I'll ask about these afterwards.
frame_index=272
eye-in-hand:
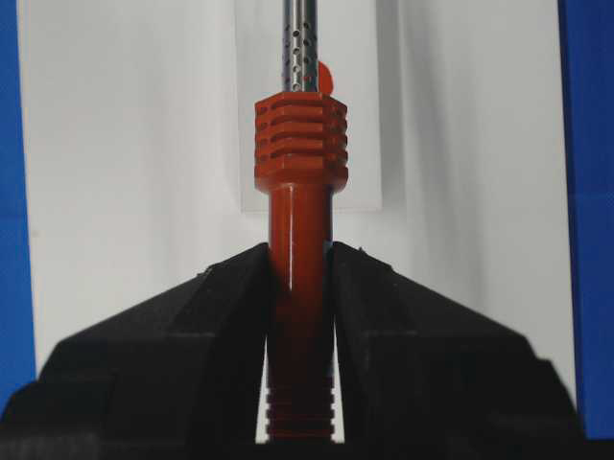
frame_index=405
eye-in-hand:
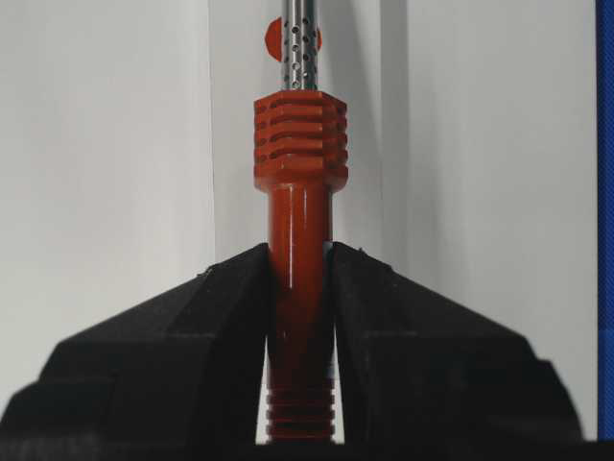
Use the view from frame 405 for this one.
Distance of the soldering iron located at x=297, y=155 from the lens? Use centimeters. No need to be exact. 15 centimetres
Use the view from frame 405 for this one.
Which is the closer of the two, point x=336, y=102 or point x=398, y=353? Point x=398, y=353
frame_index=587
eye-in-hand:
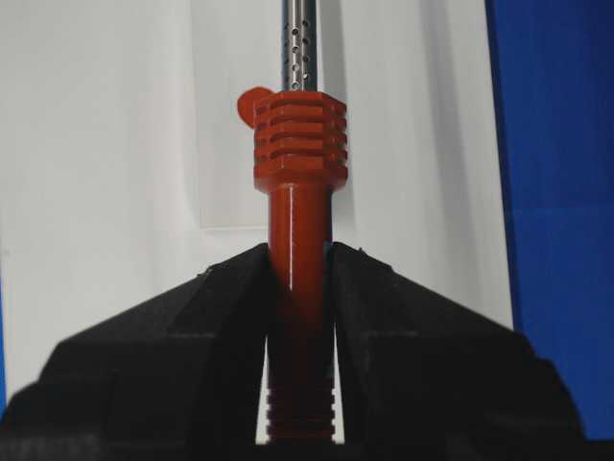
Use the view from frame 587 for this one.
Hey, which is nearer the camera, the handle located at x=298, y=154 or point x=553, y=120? The handle located at x=298, y=154
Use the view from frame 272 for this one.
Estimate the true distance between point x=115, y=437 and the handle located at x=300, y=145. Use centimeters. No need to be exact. 10 centimetres
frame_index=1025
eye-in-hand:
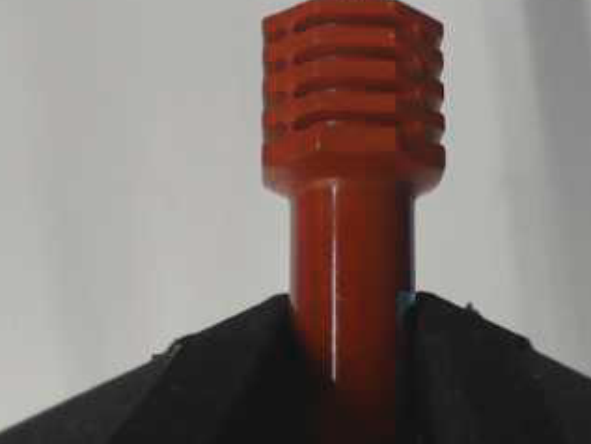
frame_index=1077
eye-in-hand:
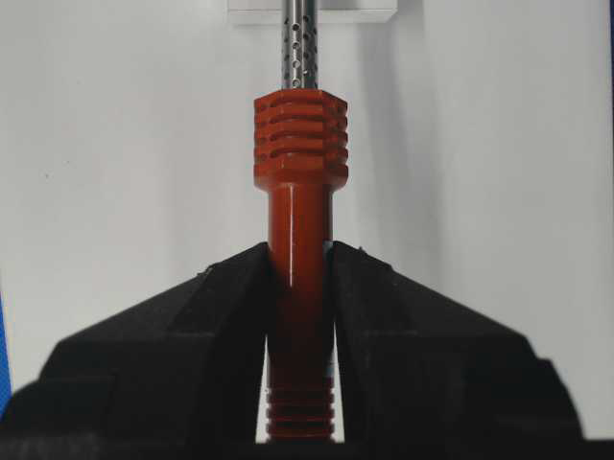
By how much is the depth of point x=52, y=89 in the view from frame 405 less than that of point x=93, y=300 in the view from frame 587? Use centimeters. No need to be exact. 5 centimetres
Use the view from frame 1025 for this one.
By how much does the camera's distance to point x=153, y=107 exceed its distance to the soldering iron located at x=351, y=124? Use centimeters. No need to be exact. 8 centimetres
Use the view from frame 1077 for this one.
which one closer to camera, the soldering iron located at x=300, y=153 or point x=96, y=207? The soldering iron located at x=300, y=153
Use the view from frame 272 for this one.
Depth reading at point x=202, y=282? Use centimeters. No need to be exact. 11 centimetres
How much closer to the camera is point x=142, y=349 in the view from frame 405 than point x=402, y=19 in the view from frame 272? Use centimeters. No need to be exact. 19 centimetres
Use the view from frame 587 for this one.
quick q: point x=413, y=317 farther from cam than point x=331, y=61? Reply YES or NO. NO
